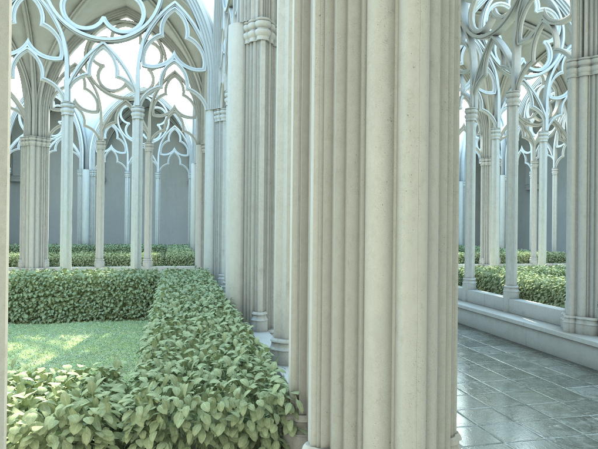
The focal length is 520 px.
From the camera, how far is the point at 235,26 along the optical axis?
595cm

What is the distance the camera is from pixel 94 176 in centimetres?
2228

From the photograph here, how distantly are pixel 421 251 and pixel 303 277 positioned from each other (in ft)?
2.49

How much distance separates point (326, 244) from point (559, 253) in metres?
18.7

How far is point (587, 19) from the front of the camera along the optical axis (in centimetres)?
706

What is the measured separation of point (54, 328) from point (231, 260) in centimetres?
417

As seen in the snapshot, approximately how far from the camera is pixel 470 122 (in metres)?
10.00

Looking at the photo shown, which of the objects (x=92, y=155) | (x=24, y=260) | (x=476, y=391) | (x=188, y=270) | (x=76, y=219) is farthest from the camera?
(x=76, y=219)

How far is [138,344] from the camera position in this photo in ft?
23.6

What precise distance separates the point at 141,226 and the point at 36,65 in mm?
6664

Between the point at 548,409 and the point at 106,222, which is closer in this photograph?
the point at 548,409

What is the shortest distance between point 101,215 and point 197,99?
13.8 feet

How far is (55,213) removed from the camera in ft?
84.6

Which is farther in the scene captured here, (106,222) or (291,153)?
(106,222)

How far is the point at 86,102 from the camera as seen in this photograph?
23279 mm

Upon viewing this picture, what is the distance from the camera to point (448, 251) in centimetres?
233

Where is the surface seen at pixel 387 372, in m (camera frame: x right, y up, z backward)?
(0.36, -0.60, -2.12)

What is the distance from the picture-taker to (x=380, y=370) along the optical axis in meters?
2.12

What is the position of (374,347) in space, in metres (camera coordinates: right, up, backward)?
(0.31, -0.50, -2.13)

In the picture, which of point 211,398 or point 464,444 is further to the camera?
point 464,444

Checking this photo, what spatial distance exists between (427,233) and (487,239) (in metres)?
16.0

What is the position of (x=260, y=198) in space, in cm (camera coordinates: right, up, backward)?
(-43, 29, -578)

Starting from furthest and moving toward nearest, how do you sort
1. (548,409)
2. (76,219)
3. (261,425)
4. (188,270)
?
(76,219) > (188,270) > (548,409) > (261,425)
